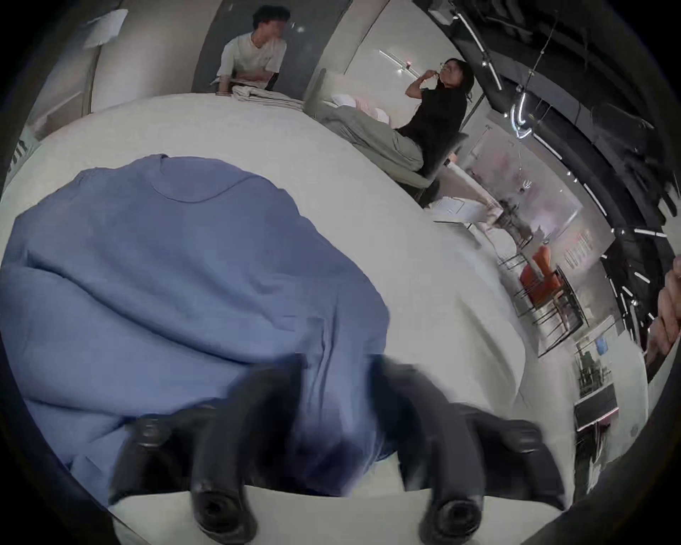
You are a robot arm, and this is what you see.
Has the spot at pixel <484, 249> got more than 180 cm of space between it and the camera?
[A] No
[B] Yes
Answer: B
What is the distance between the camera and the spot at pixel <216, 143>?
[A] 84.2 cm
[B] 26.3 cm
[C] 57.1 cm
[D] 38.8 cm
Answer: B
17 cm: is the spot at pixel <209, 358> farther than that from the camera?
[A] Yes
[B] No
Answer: B
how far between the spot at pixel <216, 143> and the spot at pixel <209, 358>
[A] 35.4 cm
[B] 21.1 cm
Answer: A
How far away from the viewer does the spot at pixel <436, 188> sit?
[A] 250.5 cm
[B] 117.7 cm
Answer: B
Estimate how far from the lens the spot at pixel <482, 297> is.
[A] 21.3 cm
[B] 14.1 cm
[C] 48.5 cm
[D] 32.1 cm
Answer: D
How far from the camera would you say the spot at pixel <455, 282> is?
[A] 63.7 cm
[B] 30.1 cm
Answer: B
